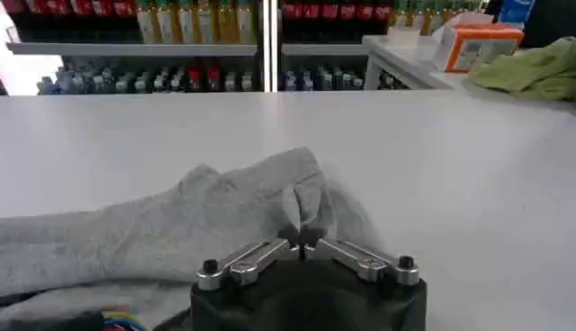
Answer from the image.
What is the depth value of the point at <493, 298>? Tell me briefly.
I'd estimate 20 cm.
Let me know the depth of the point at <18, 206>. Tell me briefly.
Roughly 25 cm from the viewpoint.
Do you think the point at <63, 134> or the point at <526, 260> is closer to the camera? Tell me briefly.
The point at <526, 260> is closest.
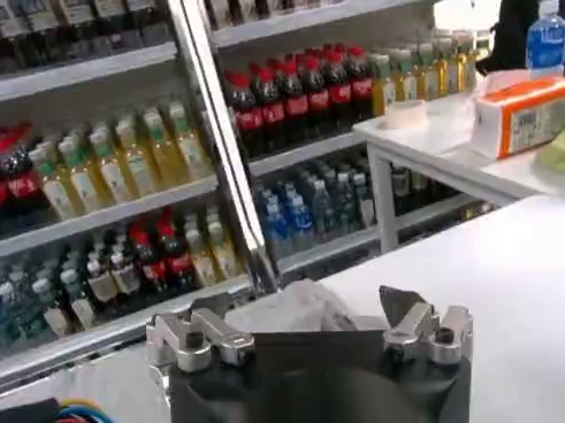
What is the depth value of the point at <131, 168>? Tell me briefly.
I'd estimate 104 cm.
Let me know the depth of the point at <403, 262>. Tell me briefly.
Roughly 40 cm from the viewpoint.
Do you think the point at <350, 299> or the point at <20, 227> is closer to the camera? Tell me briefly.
The point at <350, 299> is closest.
